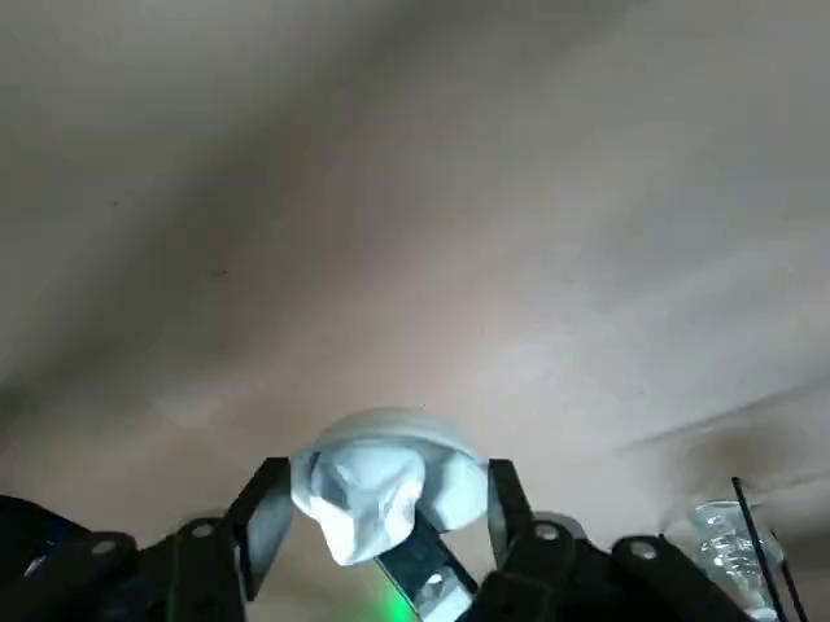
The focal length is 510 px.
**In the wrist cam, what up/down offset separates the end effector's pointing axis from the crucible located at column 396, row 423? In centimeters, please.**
Moving 1.8cm up aligns it.

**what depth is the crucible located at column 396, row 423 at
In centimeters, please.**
I'd estimate 15.7cm.

